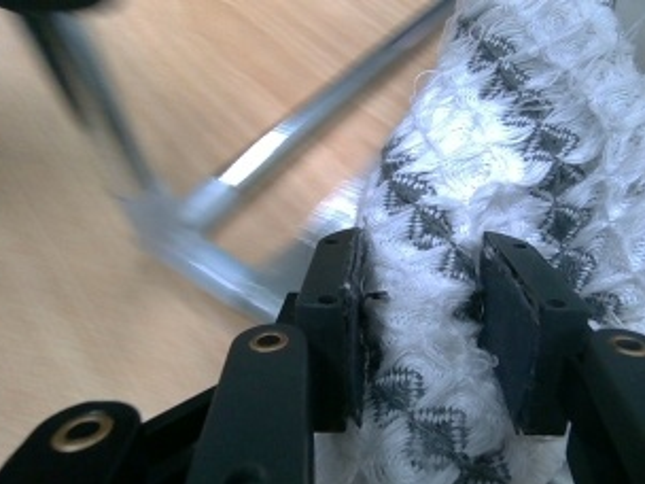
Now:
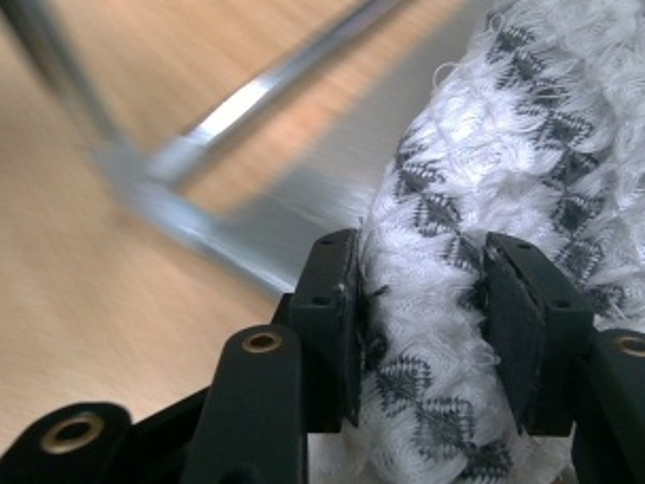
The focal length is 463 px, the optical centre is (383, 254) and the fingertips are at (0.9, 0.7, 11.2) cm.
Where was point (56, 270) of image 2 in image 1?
[89, 319]
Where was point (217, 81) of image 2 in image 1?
[254, 113]
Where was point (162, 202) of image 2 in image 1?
[194, 250]
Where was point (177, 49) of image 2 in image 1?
[209, 77]
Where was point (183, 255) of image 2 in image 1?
[216, 307]
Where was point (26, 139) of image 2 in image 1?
[55, 172]
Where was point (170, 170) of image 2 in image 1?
[203, 215]
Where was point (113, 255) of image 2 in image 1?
[145, 307]
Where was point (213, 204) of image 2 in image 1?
[248, 251]
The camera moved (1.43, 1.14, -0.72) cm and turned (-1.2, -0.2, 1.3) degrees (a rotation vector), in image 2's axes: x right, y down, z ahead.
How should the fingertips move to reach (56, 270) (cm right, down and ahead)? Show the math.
In image 1: (89, 319)
Lens distortion: small
Corrected for the turn = (89, 319) rotated by (1.2, 0.2, -1.3) degrees = (94, 316)
Disparity in y = 316 − 270 = 46 px
Pixels from centre = 316 − 254 = 62 px
Depth = (focal length × move down − pixels from centre × move ahead) / disparity = (463 × 1.14 − 62 × (-0.72)) / 46 = (527.82 − (-44.64)) / 46 = 572.46 / 46 = 12.4 cm
Right of the camera = (x − centre x) × depth / focal length = (56 − 383) × 12.4 / 463 = -8.8 cm
Down from the camera = (y − centre y) × depth / focal length = (270 − 254) × 12.4 / 463 = 0.4 cm
Offset = (right, down, depth) − fingertips = (-8.8, 0.4, 12.4) − (0.9, 0.7, 11.2) = (-9.7, -0.3, 1.2) cm
Would the fingertips close on that exact spot? no
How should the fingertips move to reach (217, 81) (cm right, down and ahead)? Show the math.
In image 1: (254, 113)
Lens distortion: small
Corrected for the turn = (254, 113) rotated by (1.2, 0.2, -1.3) degrees = (252, 105)
Disparity in x = 252 − 217 = 35 px
Pixels from centre = 252 − 383 = -131 px
Depth = (focal length × move right − pixels from centre × move ahead) / disparity = (463 × 1.43 − (-131) × (-0.72)) / 35 = (662.09 − 94.32) / 35 = 567.77 / 35 = 16.2 cm
Right of the camera = (x − centre x) × depth / focal length = (217 − 383) × 16.2 / 463 = -5.8 cm
Down from the camera = (y − centre y) × depth / focal length = (81 − 254) × 16.2 / 463 = -6.1 cm
Offset = (right, down, depth) − fingertips = (-5.8, -6.1, 16.2) − (0.9, 0.7, 11.2) = (-6.7, -6.8, 5.0) cm
Would the fingertips close on that exact spot? no
